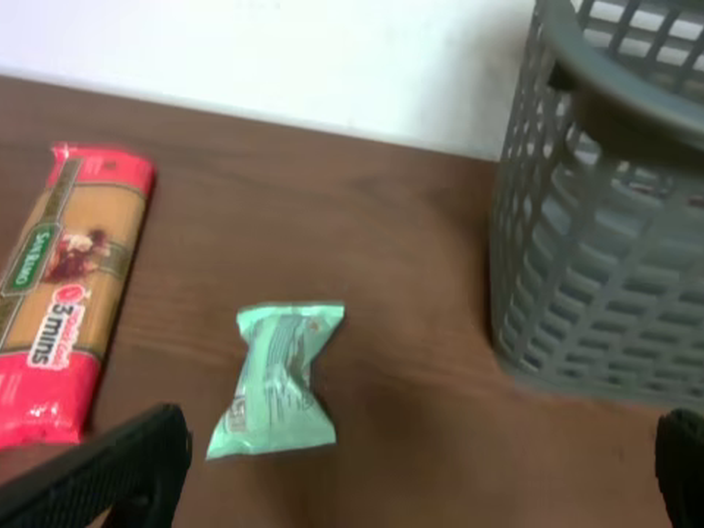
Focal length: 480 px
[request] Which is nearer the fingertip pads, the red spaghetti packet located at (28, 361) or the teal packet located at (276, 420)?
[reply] The teal packet
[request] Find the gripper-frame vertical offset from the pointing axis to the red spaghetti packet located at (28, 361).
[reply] Down by 12.4 cm
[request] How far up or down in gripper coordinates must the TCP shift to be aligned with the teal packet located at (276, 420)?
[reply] Down by 15.7 cm
